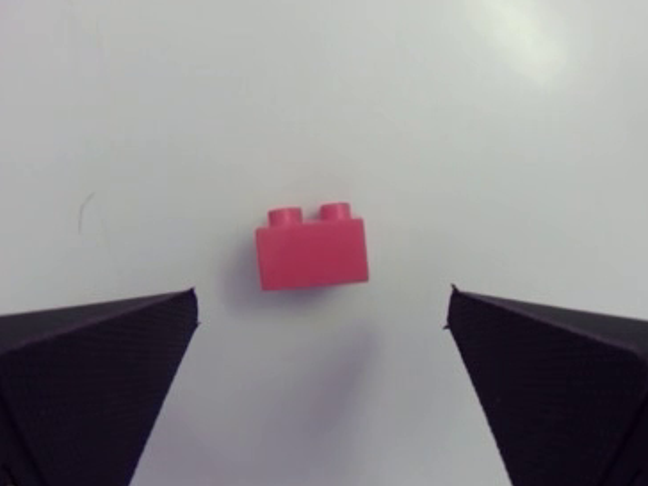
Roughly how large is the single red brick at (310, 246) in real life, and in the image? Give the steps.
Real size ≈ 3.1 cm
Opposite edges: (257, 252), (365, 240)
Apparent size = √((365 − 257)² + (252 − 240)²) = 109 px
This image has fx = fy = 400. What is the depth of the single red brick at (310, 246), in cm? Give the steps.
Depth = focal length × real size / apparent size = 400 × 3.1 / 109 = 11.4 cm
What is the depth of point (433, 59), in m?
0.14
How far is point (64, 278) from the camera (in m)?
0.15
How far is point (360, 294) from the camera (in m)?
0.14
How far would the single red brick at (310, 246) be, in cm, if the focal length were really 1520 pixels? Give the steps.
Depth = focal length × real size / apparent size = 1520 × 3.1 / 109 = 43.2 cm
